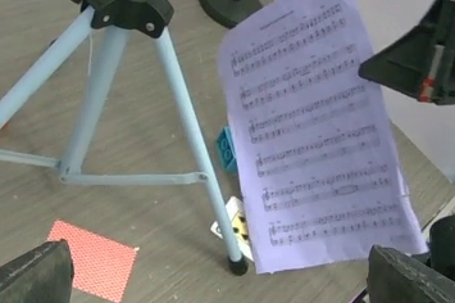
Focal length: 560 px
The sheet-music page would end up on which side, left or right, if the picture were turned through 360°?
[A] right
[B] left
A
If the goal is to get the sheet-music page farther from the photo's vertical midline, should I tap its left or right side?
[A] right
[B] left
B
